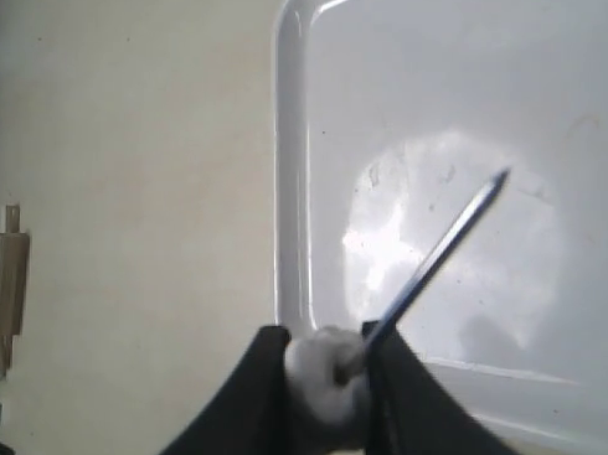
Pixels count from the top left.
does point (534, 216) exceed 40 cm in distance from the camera no
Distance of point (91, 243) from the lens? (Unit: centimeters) 53.6 cm
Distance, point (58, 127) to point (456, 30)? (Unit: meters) 0.487 m
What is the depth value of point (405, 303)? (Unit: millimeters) 248 mm
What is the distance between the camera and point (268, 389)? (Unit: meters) 0.092 m
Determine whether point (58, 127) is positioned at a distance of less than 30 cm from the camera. no
